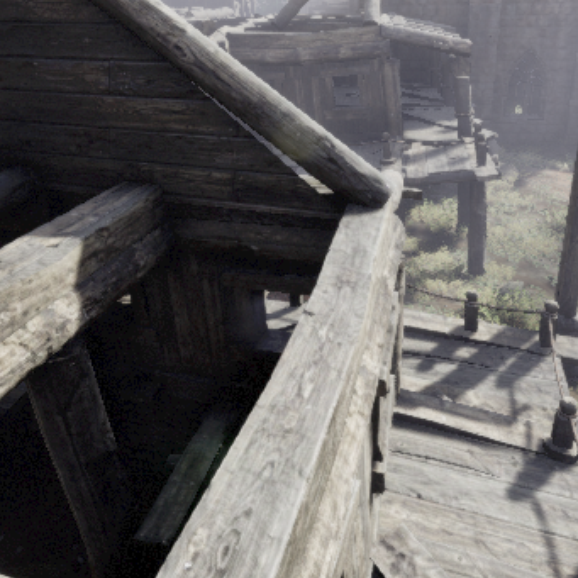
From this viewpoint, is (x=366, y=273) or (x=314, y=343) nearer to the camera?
(x=314, y=343)

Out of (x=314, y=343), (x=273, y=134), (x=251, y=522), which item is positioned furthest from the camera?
(x=273, y=134)

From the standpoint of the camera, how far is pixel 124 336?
7.47m

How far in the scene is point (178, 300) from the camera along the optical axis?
6882mm

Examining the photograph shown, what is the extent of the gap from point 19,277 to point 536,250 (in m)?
14.0

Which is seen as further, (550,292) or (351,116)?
(351,116)

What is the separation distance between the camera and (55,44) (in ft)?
17.8

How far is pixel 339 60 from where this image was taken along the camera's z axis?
565 inches

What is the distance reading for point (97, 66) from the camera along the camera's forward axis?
17.8 feet

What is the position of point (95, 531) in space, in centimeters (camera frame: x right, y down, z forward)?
(-192, 235, 573)

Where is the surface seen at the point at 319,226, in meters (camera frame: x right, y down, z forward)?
(0.32, -0.69, 5.71)

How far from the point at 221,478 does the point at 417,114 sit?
16.8m

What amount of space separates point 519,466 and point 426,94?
56.0 feet

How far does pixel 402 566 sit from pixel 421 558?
202 millimetres

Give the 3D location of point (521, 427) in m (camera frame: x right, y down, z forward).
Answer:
(2.89, 1.67, 7.07)

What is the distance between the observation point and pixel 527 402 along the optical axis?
777 centimetres

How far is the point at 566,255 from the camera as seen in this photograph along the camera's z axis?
915 centimetres

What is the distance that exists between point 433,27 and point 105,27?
15079mm

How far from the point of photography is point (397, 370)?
695 centimetres

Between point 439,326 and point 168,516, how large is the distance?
5114 millimetres

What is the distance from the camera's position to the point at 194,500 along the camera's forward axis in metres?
6.12

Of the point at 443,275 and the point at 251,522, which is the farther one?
the point at 443,275

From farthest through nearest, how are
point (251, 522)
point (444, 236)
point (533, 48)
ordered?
point (533, 48)
point (444, 236)
point (251, 522)
